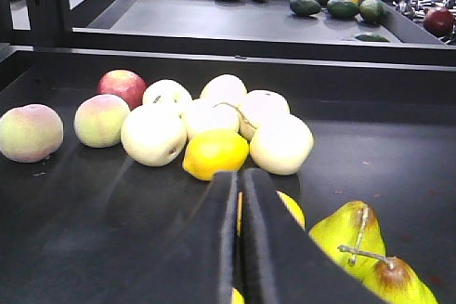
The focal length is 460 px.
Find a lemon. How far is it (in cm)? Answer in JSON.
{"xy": [217, 150], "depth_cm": 57.5}
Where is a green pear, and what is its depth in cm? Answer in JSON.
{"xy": [352, 227], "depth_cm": 41.7}
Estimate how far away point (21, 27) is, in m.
0.948
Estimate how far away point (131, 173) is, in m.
0.609
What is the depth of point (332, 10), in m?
1.361
